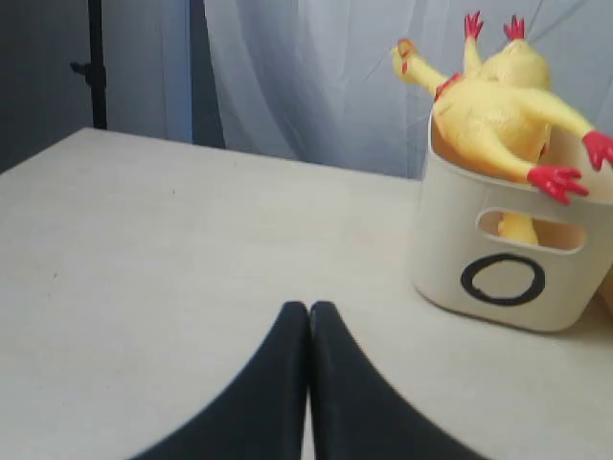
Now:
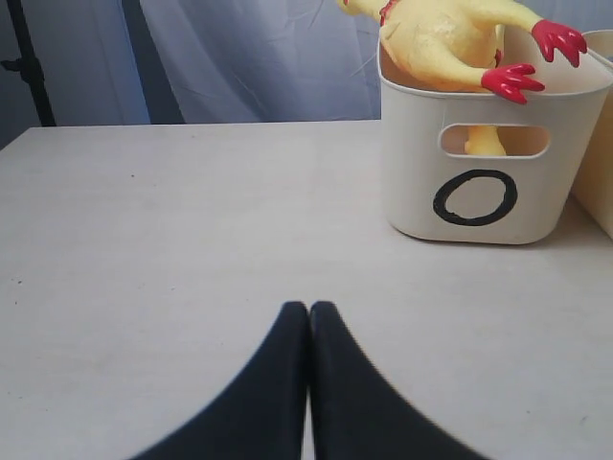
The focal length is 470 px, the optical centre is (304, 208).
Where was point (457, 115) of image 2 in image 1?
[499, 201]
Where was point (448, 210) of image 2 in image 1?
[474, 285]
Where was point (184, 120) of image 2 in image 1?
[225, 145]
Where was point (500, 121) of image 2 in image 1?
[538, 214]
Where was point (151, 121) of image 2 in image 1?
[194, 141]
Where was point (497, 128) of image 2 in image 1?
[533, 219]
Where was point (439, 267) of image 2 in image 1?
[456, 340]
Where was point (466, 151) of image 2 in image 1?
[499, 232]
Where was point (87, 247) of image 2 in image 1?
[125, 256]
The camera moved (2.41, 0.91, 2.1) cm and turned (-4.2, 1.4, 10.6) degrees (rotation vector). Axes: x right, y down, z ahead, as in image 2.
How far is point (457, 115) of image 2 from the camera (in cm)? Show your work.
In image 1: (499, 201)
Lens distortion: small
Corrected for the turn = (499, 201) rotated by (4.2, -1.4, -10.6) degrees = (479, 132)
Shift in x = 479 - 457 = 22 px
Pixels from centre = 479 - 304 = 175 px
Depth = (focal length * move right - pixels from centre * move ahead) / shift = (470 * 2.41 - 175 * 2.1) / 22 = (1132.7 - 367.5) / 22 = 765.2 / 22 = 34.8 cm
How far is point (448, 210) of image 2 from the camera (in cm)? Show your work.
In image 1: (474, 285)
Lens distortion: small
Corrected for the turn = (474, 285) rotated by (4.2, -1.4, -10.6) degrees = (468, 219)
Shift in x = 468 - 448 = 20 px
Pixels from centre = 468 - 304 = 164 px
Depth = (focal length * move right - pixels from centre * move ahead) / shift = (470 * 2.41 - 164 * 2.1) / 20 = (1132.7 - 344.4) / 20 = 788.3 / 20 = 39.4 cm
